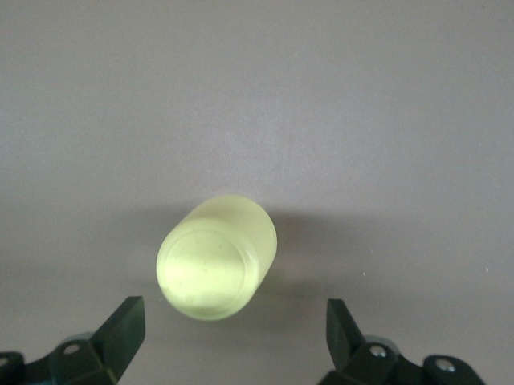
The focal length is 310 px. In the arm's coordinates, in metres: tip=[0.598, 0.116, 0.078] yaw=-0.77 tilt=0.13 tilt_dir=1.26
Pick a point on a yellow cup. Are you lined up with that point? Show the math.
Yellow cup: pixel (214, 258)
Going straight down, the gripper lands at: (238, 306)
Offset right in the picture ~ -0.012 m
Offset up in the picture ~ 0.025 m
Picture right, in the arm's axes = (cos(yaw), sin(yaw)) = (cos(-0.77), sin(-0.77)) = (0.718, -0.696)
Picture up, in the arm's axes = (-sin(yaw), cos(yaw)) = (0.696, 0.718)
Move = offset right * picture right + offset up * picture up = -0.012 * (0.718, -0.696) + 0.025 * (0.696, 0.718) = (0.009, 0.026) m
Target = tip + move = (0.598, 0.116) + (0.009, 0.026) = (0.607, 0.142) m
Length of the move = sqrt(0.009**2 + 0.026**2) = 0.028 m
Lined up (within 0.02 m)? 0.028 >= 0.02, so no
